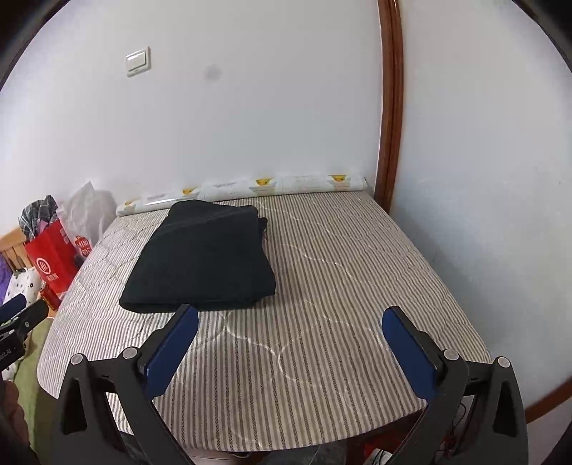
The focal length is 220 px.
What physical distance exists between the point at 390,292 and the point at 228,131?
620mm

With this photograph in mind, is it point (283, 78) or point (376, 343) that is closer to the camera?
point (376, 343)

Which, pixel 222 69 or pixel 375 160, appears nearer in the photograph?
pixel 222 69

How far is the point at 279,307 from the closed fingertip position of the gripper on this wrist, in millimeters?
245

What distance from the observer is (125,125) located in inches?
19.87

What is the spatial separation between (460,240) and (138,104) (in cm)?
102.3

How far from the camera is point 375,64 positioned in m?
0.500

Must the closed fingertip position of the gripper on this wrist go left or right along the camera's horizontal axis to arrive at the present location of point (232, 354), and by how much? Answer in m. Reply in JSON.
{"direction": "left", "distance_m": 0.086}

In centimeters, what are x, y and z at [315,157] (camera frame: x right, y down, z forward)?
(8.2, -28.4, 68.7)

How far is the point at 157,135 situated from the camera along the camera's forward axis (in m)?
0.559

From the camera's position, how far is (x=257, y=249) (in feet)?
1.255

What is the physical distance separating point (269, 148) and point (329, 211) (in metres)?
0.277

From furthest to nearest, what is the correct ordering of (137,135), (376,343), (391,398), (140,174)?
1. (140,174)
2. (137,135)
3. (376,343)
4. (391,398)

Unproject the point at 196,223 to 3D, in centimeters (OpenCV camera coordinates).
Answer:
(-20.3, -4.6, 44.6)

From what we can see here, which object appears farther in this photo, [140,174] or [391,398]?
[140,174]

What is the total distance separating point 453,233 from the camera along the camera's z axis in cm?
46.3

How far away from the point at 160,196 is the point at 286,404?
2.314 feet

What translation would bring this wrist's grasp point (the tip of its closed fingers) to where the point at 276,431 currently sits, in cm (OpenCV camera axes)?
(-1.8, 19.6, 7.2)

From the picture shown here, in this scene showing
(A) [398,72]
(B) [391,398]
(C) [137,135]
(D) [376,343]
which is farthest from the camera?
(C) [137,135]

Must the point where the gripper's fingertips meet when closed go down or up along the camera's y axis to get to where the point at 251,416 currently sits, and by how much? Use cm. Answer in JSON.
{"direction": "down", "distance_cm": 18.4}

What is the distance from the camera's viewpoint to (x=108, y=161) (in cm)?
55.4

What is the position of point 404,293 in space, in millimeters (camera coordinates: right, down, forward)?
(217, 94, 376)

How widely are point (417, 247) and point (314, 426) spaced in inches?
24.11

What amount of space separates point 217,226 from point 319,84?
0.523 metres

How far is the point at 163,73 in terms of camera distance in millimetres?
441

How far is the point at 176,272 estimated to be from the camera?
331 millimetres

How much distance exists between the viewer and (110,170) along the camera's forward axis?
574mm
